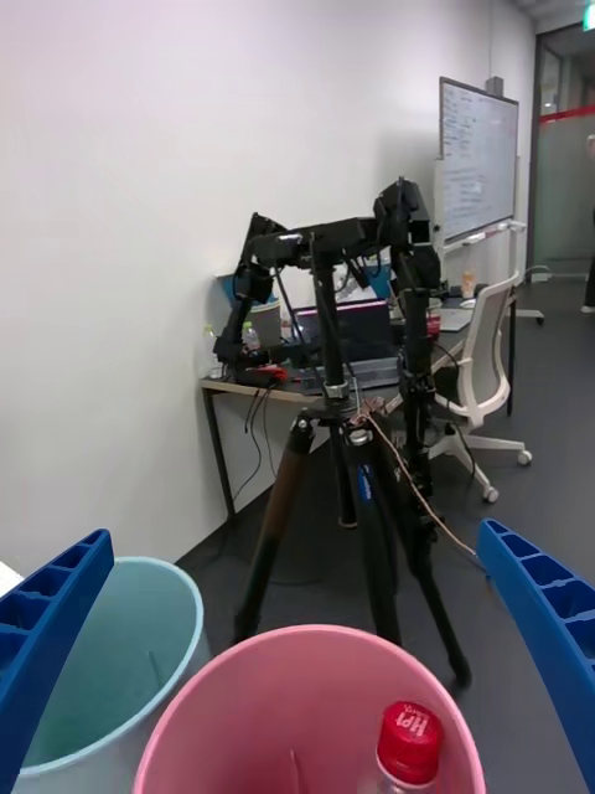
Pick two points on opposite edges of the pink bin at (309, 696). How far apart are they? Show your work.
Physical size ~ 15.6 cm
Edge pixels: (166, 709), (459, 709)
Size in pixels = 459 - 166 = 293 px
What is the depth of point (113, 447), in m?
1.644
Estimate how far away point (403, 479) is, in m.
0.787
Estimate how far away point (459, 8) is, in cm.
347.4
